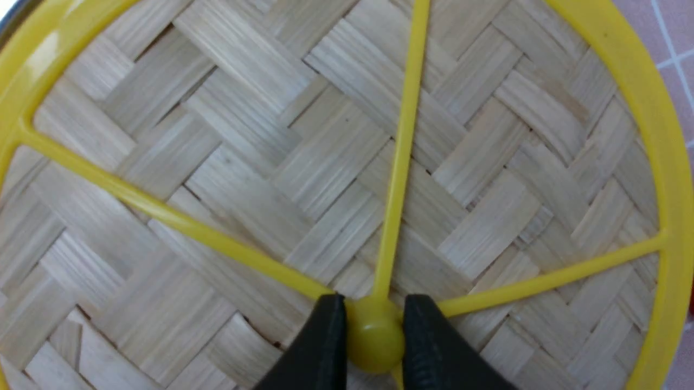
Question: Depth check: which is nearer the camera, the spot at (613, 165) or the spot at (329, 353)?
Answer: The spot at (329, 353)

Question: What is the distance between the camera and the spot at (351, 364) in cm?
Answer: ~11.2 centimetres

Question: How far is the spot at (366, 158) from where the picture was taken in cm?
Answer: ~11.7 centimetres

Question: Determine the distance from the spot at (337, 188) to the spot at (329, 353). (in cm)
Answer: ~4.1 centimetres

Question: Say the depth of the spot at (337, 188). (in cm)
Answer: ~11.5 centimetres

Question: Tell me the distance from the viewpoint to the spot at (663, 254). (in cm)
Answer: ~13.2 centimetres

Question: i need the depth for the spot at (202, 90)
(in cm)
Answer: ~11.2 centimetres

Question: how far is it the spot at (202, 90) to the spot at (366, 158)
(in cm)
Answer: ~4.1 centimetres

